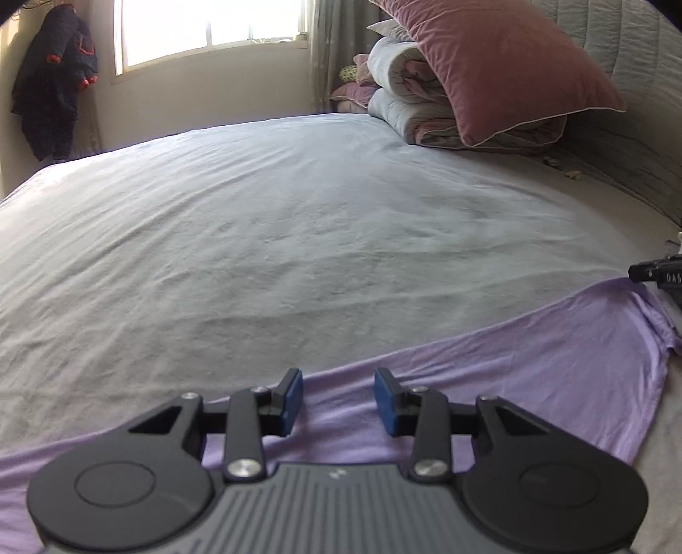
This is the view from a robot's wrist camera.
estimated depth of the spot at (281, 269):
10 in
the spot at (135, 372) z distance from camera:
7 in
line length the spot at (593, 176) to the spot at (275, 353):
34 in
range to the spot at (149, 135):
70 in
